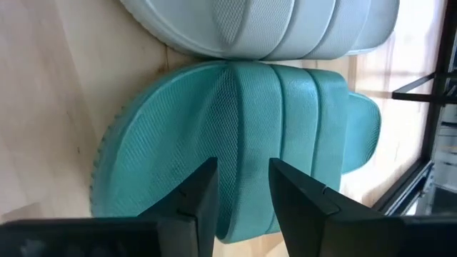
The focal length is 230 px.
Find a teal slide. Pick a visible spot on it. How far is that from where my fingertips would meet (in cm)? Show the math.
Where the fingertips would meet: at (250, 166), depth ≈ 10.9 cm
Teal slide: at (243, 113), depth ≈ 10.5 cm
Forward = object depth - fingertip depth = 10.5 - 10.9 = -0.4 cm
Right of the fingertips ≈ -0.3 cm
Down from the fingertips ≈ -2.5 cm
Straight-line distance = √(forward² + right² + down²) = √((-0.4)² + (-0.3)² + (-2.5)²) = 2.5 cm
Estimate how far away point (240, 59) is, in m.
0.128
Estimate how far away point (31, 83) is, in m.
0.095
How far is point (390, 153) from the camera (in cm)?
36.9
